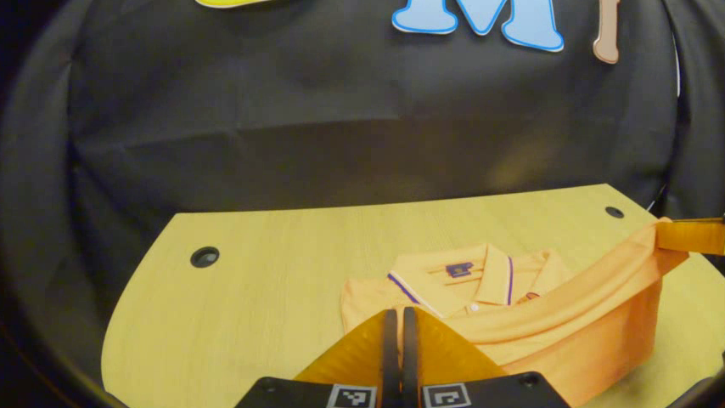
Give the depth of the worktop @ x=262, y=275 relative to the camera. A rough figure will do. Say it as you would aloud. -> Thirty-eight centimetres
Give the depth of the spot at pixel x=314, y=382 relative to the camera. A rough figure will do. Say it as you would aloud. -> Seven centimetres
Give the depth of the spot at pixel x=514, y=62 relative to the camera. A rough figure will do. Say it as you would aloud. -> Forty-two centimetres
